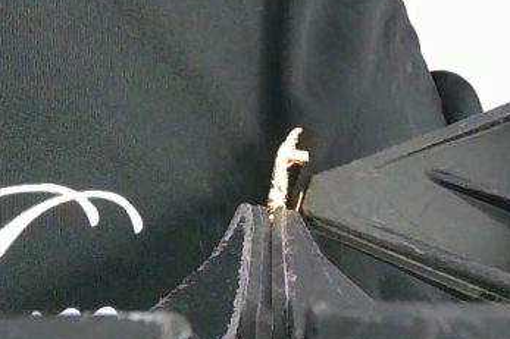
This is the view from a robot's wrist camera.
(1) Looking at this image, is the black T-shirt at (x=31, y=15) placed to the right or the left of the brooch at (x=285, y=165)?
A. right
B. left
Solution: B
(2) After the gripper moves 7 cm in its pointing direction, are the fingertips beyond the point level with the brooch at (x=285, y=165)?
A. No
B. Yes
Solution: B
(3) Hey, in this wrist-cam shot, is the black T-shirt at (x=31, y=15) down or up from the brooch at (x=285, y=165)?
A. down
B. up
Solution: B
